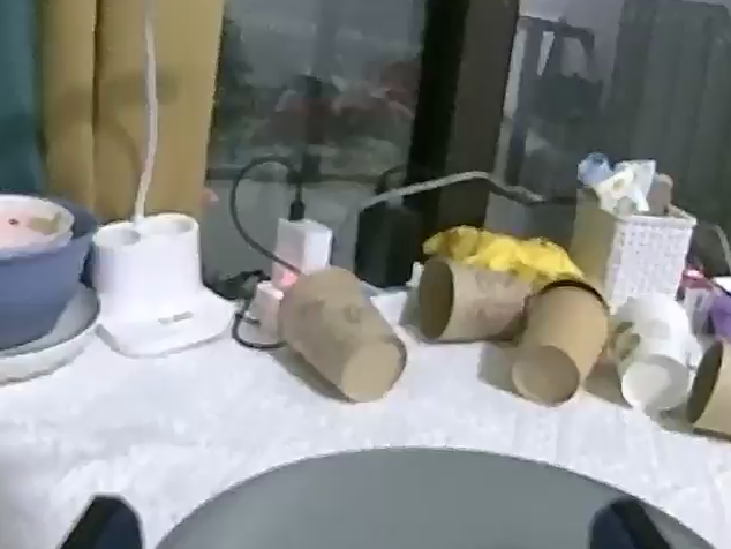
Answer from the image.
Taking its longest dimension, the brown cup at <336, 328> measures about 10 cm.
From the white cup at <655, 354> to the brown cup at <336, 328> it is 24 cm.
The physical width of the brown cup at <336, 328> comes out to 6 cm.
